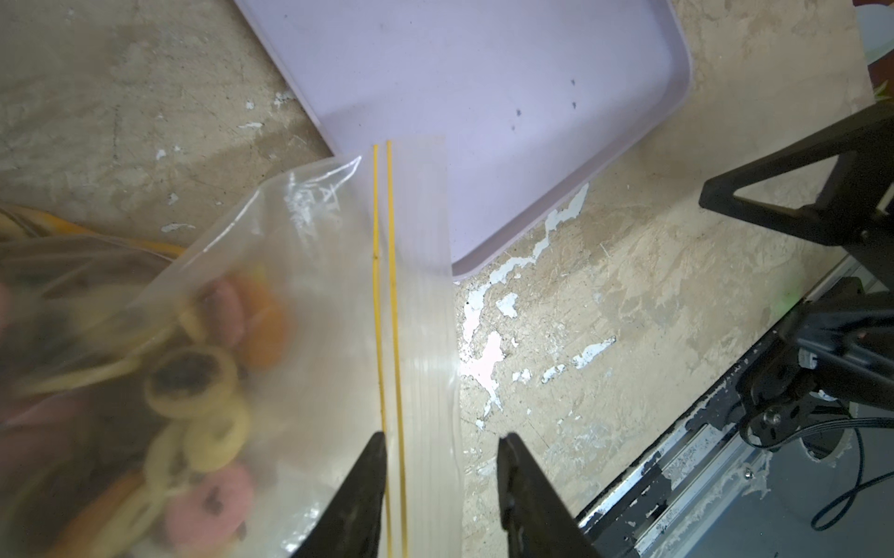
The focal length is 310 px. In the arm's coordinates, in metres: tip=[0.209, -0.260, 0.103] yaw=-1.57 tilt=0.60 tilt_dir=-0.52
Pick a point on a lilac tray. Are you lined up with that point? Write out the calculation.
Lilac tray: at (541, 84)
Where the gripper would land if lowered straight down: (394, 375)
Offset right in the image: about 0.097 m
Offset up in the image: about 0.175 m
Image right, in the arm's axes = (cos(yaw), sin(yaw)) = (cos(-1.57), sin(-1.57)) = (0.001, -1.000)
Image up, in the arm's axes = (-sin(yaw), cos(yaw)) = (1.000, 0.001)
Move = offset right * image right + offset up * image up = 0.097 * (0.001, -1.000) + 0.175 * (1.000, 0.001) = (0.175, -0.097) m
Goal = tip + move = (0.209, -0.260) + (0.175, -0.097) = (0.384, -0.357) m
Length of the move = sqrt(0.175^2 + (-0.097)^2) = 0.200 m
Lined up (within 0.02 m)? 0.200 >= 0.02, so no
